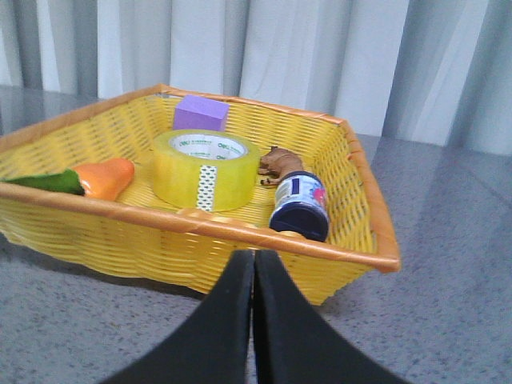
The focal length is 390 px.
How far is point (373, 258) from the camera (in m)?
0.213
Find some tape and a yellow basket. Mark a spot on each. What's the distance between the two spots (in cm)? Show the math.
Tape: pixel (205, 170), depth ≈ 35.0 cm
Yellow basket: pixel (134, 236), depth ≈ 23.3 cm
Difference in the image plane ≈ 5.1 cm
Depth difference = 35.0 - 23.3 = 11.7 cm
Total distance = √(difference in the image plane² + depth difference²) = √(5.1² + 11.7²) = 12.8 cm
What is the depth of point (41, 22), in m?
0.699
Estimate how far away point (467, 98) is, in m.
0.739
